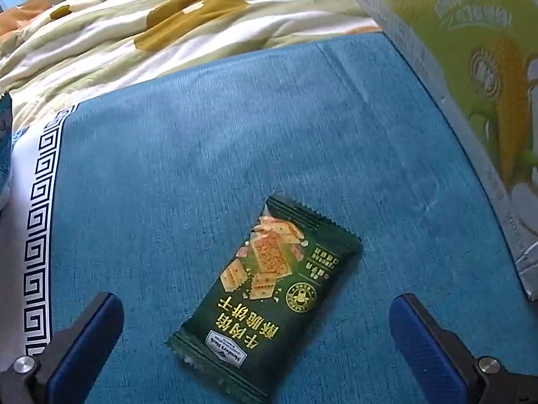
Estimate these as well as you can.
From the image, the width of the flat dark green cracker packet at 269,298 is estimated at 49 mm.
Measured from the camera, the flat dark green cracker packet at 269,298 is 139 mm away.
